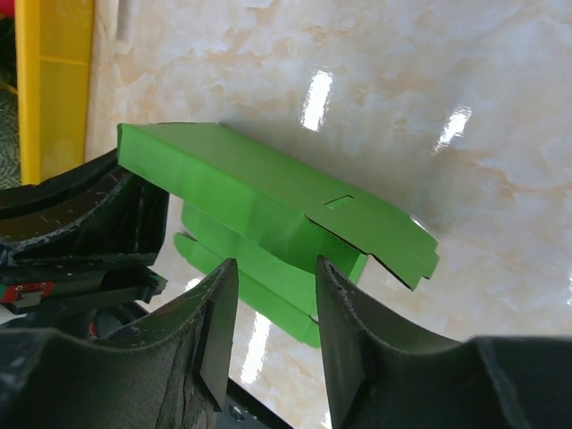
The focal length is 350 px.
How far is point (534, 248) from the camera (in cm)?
17.3
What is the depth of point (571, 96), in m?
0.152
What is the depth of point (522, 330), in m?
0.185
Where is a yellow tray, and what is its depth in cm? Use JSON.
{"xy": [54, 29], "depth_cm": 28.3}
